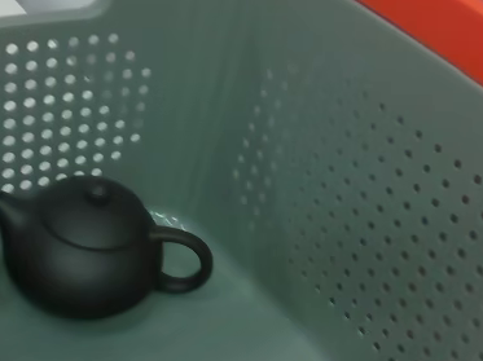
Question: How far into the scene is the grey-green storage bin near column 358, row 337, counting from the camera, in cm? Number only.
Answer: 37.3

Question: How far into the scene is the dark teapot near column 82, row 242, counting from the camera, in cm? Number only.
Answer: 36.5

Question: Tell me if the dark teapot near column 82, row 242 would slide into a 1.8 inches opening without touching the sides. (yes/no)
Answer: no

